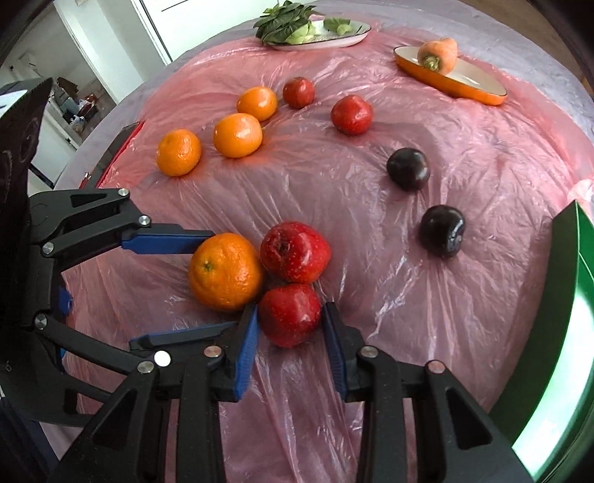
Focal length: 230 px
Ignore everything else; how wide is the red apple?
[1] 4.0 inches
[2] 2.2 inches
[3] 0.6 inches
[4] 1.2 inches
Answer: 4
